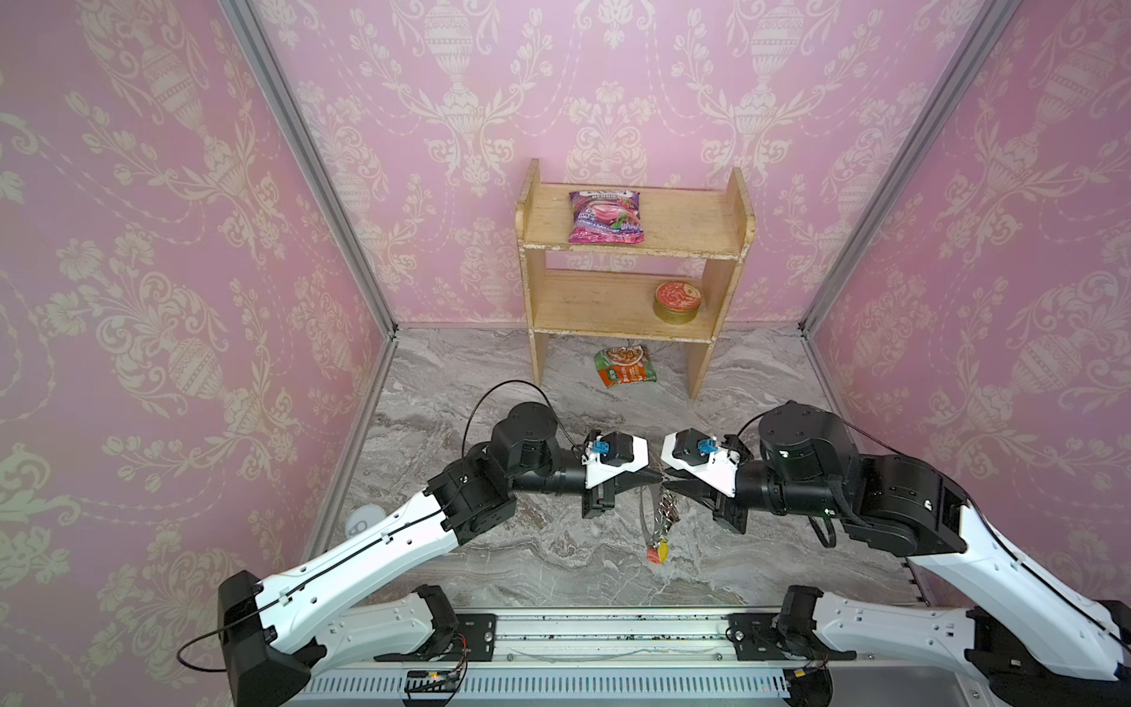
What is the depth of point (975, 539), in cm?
38.3
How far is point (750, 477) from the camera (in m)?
0.481
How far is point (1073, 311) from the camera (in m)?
0.612
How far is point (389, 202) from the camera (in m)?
0.990
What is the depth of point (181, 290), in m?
0.624
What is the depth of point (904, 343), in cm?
92.2
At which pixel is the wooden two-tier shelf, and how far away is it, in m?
(716, 229), 0.796 m
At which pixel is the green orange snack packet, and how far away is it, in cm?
(618, 364), 112.1 cm
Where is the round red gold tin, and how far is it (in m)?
(676, 303), 0.930 m
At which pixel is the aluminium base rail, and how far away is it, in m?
(644, 658), 0.735 m
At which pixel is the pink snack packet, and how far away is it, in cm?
(598, 217), 76.9 cm
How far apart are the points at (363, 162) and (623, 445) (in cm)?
84.8
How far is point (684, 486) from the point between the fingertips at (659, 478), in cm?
5.3
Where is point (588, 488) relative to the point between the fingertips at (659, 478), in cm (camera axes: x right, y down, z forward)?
-9.6, 0.2, -4.2
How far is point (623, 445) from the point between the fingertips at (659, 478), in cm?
13.6
